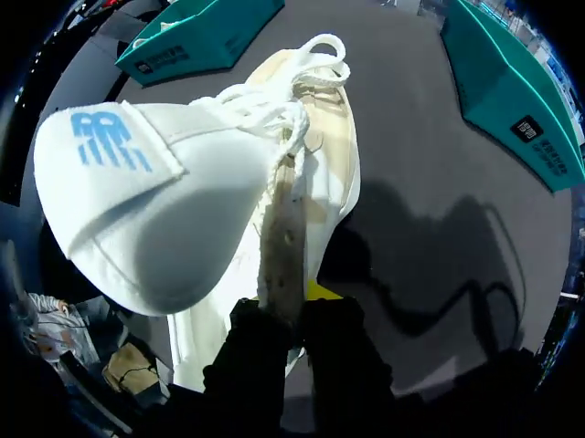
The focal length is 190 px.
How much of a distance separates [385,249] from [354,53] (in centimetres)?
31.1

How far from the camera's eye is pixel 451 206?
0.188 m

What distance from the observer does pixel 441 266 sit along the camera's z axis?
0.182 m

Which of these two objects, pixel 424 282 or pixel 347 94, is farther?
pixel 347 94

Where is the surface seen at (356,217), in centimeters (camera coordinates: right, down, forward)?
(6.7, 0.8, 21.1)

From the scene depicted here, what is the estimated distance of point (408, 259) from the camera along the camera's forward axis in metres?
0.194

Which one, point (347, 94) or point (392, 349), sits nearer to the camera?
point (392, 349)

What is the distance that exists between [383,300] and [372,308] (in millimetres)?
16

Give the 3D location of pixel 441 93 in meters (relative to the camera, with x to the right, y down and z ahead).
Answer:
(0.232, -0.187, 0.201)

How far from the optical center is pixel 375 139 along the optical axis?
21.6 cm

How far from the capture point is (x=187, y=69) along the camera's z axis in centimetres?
28.3

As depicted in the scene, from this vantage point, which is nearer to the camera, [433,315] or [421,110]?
[433,315]

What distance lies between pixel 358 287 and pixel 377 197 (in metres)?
0.106

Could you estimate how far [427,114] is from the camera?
204 mm

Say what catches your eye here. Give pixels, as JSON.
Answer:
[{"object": "tongue", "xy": [137, 209]}, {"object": "white laces", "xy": [279, 109]}]

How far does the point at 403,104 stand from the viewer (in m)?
0.212

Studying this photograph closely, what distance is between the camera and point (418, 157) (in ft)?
0.666

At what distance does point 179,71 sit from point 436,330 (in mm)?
662
